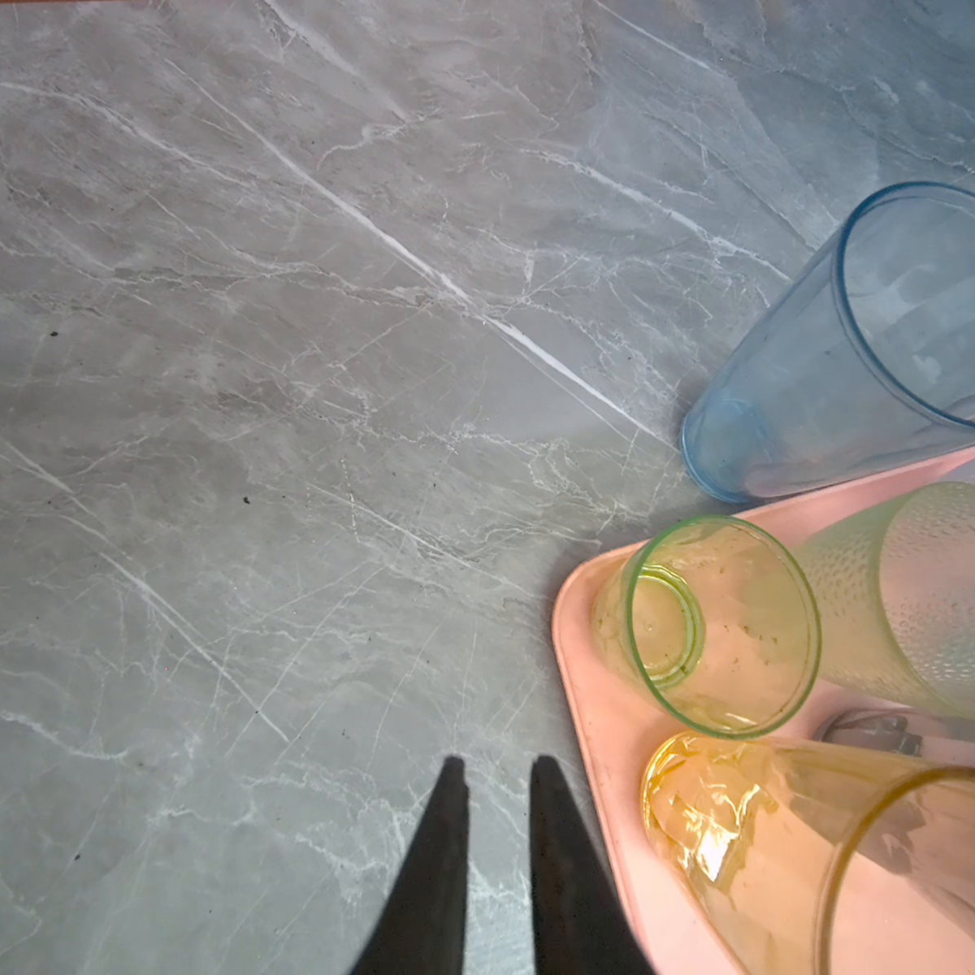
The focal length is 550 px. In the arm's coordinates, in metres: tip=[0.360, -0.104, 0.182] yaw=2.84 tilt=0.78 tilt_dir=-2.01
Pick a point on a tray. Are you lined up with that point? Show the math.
Tray: pixel (621, 725)
Going straight down, the gripper lands at: (456, 709)
Gap right in the image ≈ 0.078 m
Gap up in the image ≈ -0.008 m
Image right, in the arm's axes = (cos(yaw), sin(yaw)) = (cos(2.84), sin(2.84)) = (-0.955, 0.297)
Image up, in the arm's axes = (-sin(yaw), cos(yaw)) = (-0.297, -0.955)
Move = gap right × image right + gap up × image up = 0.078 × (-0.955, 0.297) + (-0.008) × (-0.297, -0.955) = (-0.072, 0.031) m
Goal = tip + move = (0.360, -0.104) + (-0.072, 0.031) = (0.288, -0.073) m
Length of the move = √((-0.072)² + 0.031²) = 0.078 m
Lined up (within 0.02 m)? 0.078 ≥ 0.02, so no
